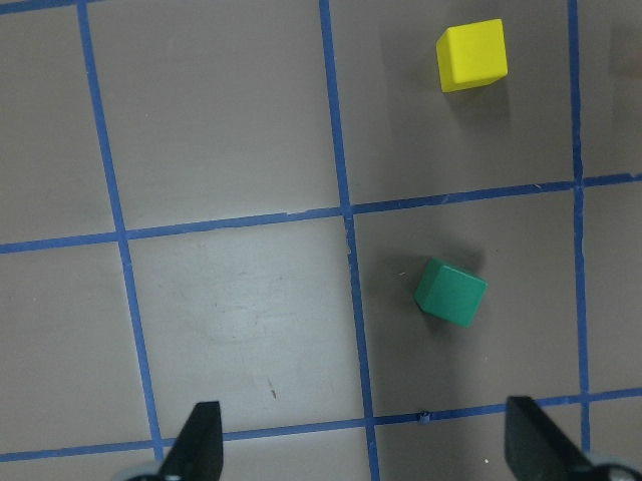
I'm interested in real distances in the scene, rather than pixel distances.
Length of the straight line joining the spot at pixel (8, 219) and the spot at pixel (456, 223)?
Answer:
Roughly 0.47 meters
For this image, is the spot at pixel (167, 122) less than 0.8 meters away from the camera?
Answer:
Yes
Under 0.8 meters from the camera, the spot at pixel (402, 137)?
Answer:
Yes
